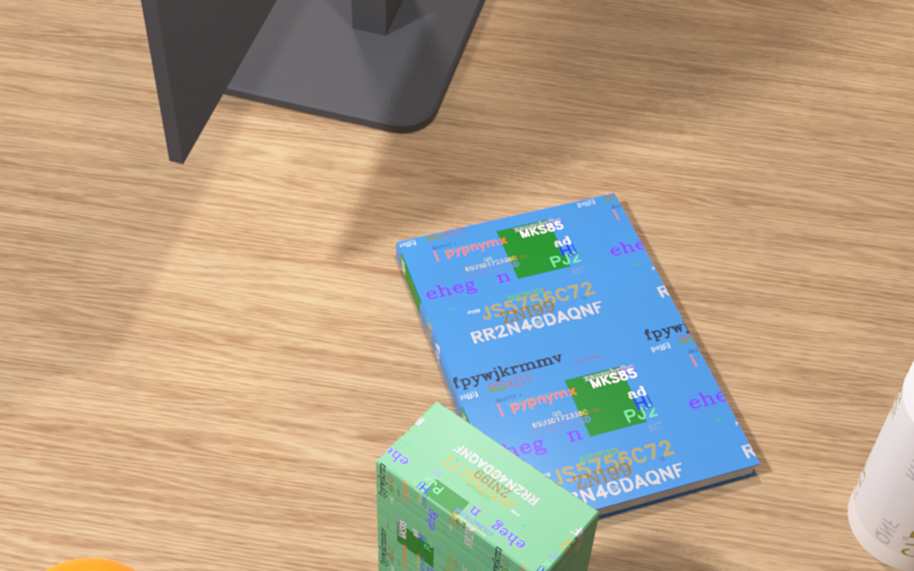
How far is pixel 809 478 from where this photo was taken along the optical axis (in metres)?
0.805

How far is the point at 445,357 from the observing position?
2.739 feet

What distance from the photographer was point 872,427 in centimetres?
82.9

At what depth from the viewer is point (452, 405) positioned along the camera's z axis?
83.0 centimetres

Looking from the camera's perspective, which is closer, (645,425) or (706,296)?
(645,425)

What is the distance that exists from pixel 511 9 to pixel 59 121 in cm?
33.2

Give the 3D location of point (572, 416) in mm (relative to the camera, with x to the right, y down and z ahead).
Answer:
(65, 74, 811)

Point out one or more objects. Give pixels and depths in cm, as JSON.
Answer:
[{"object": "book", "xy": [575, 355], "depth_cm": 83.9}]

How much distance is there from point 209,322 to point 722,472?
12.35 inches

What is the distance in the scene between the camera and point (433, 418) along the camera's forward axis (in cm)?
61.1

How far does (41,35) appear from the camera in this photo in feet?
3.346

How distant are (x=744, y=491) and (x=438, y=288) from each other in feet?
0.708

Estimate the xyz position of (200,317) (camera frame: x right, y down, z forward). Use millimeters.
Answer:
(-154, 20, 864)

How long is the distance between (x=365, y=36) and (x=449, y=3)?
7.0 centimetres

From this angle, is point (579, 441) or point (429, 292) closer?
point (579, 441)

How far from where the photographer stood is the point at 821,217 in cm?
93.2

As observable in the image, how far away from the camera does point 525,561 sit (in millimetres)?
570

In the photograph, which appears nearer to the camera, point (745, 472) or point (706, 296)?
point (745, 472)
